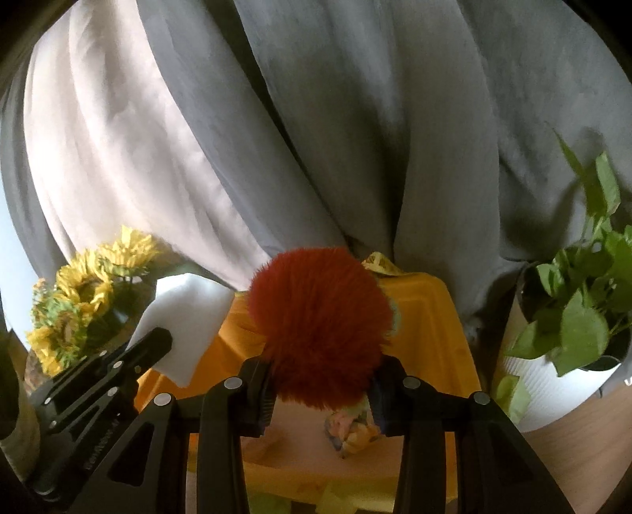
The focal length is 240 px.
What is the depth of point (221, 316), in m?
0.166
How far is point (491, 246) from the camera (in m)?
0.198
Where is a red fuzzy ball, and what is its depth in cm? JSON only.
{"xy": [323, 314], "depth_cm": 8.4}
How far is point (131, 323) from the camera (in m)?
0.243
